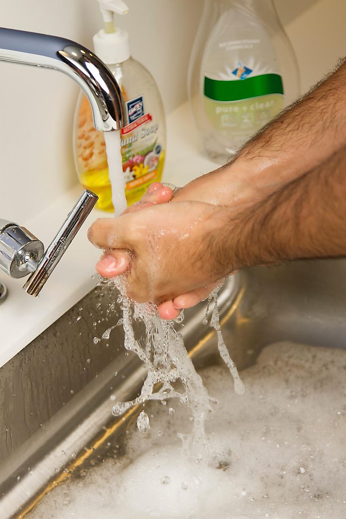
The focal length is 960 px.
**Question:** What distance is there between the faucet handle at column 60, row 243 and the green label at column 242, row 87? Use a full sentence.
**Answer:** Between the faucet handle at column 60, row 243 and the green label at column 242, row 87, the distance is 289 millimeters.

**Question:** What distance is there between point column 17, row 140 and point column 240, row 61? Use a full sentence.
**Answer:** Between point column 17, row 140 and point column 240, row 61, the distance is 245 millimeters.

**Question:** What distance is there between point column 230, row 365 and point column 325, row 397? Use a full sentence.
**Answer:** Between point column 230, row 365 and point column 325, row 397, the distance is 99 millimeters.

